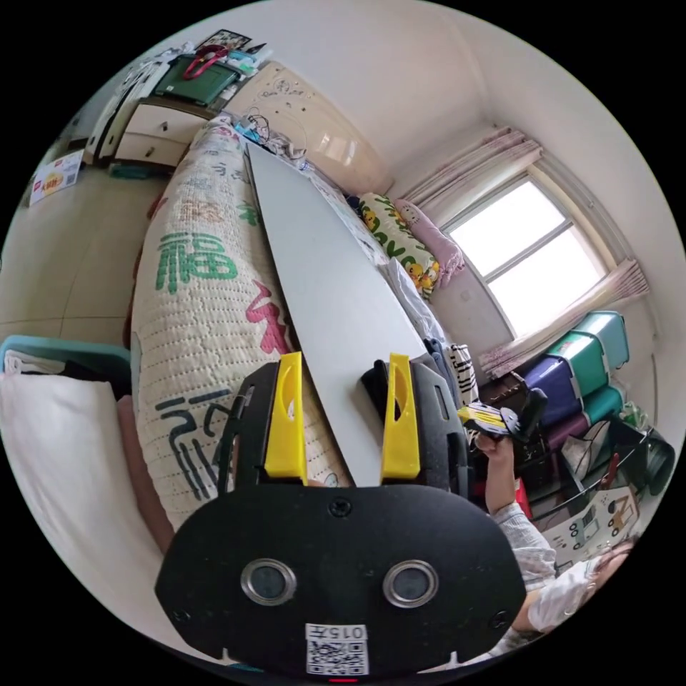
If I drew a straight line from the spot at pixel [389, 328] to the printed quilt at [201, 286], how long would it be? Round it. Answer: 0.40 m
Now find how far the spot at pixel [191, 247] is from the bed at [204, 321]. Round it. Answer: 0.12 m
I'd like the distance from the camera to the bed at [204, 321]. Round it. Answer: 0.16 m
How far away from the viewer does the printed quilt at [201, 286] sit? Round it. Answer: 0.17 m
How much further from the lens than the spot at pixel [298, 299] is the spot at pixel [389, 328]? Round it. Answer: 0.21 m
